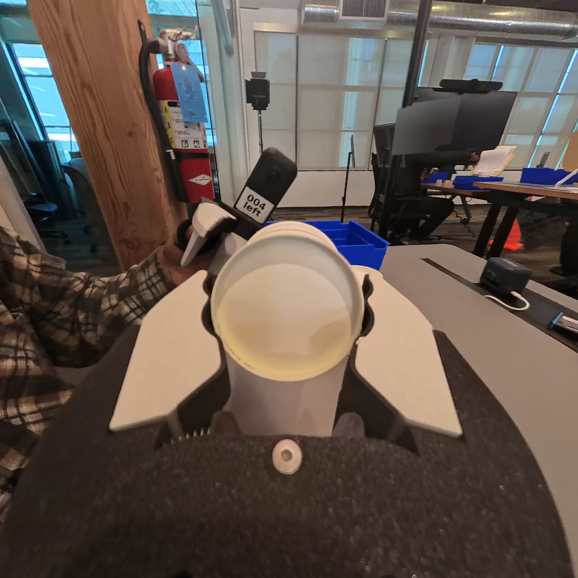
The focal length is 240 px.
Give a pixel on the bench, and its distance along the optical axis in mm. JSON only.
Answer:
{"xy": [469, 312], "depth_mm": 451}

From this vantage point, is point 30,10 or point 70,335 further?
point 30,10

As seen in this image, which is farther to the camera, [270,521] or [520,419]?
[520,419]

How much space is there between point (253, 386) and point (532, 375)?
1.206ft

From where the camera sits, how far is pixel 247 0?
11.138 feet

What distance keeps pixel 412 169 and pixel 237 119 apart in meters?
3.224

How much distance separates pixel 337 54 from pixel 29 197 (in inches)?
199.30

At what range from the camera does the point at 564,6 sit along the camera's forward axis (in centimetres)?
359.5

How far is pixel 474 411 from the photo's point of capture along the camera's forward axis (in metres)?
0.062

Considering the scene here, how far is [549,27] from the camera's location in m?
3.647

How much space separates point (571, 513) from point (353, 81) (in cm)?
570.7

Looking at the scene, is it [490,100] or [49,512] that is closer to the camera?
[49,512]

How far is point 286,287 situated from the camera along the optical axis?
98 mm

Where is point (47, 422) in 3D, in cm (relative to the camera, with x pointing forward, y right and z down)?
(26.5, -26.4, 14.5)

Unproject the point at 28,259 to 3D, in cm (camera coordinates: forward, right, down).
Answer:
(32.9, -35.4, -3.9)

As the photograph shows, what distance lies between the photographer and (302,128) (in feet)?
14.752

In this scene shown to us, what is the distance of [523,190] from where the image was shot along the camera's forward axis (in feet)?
5.080

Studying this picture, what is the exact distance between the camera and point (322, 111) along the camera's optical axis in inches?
174.56
